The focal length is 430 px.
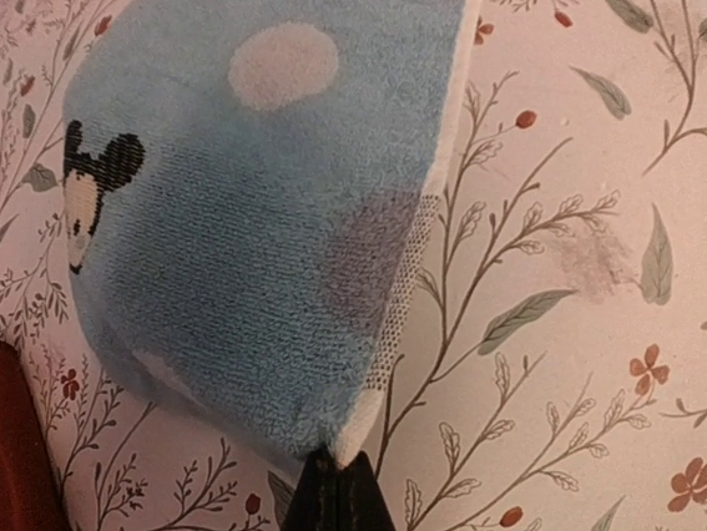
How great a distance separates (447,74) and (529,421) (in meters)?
0.118

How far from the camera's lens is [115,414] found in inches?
5.98

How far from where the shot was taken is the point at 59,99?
19.3cm

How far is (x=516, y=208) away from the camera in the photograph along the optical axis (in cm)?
12.6

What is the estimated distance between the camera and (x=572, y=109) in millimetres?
125

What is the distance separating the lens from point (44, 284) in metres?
0.173

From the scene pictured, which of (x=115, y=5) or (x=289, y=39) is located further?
(x=115, y=5)

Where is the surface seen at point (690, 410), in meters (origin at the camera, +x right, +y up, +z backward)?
(0.108, -0.047, -0.102)

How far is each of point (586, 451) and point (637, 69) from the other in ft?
0.436

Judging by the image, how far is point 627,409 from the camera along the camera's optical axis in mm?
108

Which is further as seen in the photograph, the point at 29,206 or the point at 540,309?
the point at 29,206

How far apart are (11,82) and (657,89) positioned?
0.376 metres

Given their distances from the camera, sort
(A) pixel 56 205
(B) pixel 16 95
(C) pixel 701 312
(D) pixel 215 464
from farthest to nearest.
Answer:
(B) pixel 16 95 > (A) pixel 56 205 > (D) pixel 215 464 > (C) pixel 701 312

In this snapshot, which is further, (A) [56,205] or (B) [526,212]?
(A) [56,205]

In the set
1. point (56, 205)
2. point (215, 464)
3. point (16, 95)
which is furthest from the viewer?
point (16, 95)

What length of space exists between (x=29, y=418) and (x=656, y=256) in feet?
0.884

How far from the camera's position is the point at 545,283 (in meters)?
0.121

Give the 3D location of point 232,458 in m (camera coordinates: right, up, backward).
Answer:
(-0.042, -0.069, -0.137)

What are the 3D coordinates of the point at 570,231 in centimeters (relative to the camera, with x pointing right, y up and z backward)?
(6.8, 1.0, -12.1)

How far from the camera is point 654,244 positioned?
0.371 ft

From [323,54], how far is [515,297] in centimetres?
10.8

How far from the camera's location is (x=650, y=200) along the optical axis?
11.5 centimetres

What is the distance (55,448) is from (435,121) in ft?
0.728
